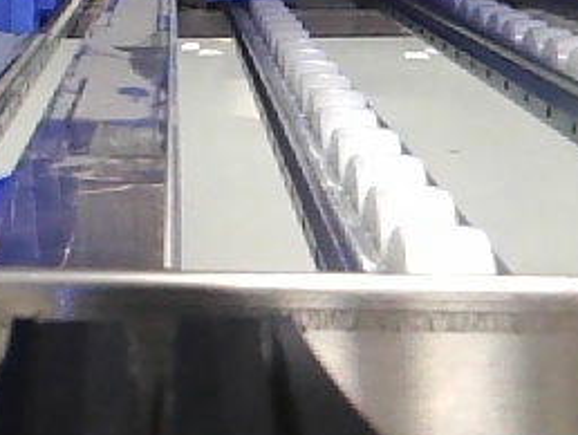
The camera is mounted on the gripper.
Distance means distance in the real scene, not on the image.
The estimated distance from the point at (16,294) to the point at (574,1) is 0.785 m.
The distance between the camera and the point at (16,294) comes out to 0.190 m.
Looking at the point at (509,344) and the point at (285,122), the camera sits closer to the point at (509,344).
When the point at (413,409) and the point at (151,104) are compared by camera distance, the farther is the point at (151,104).
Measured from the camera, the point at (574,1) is 0.902 m away.
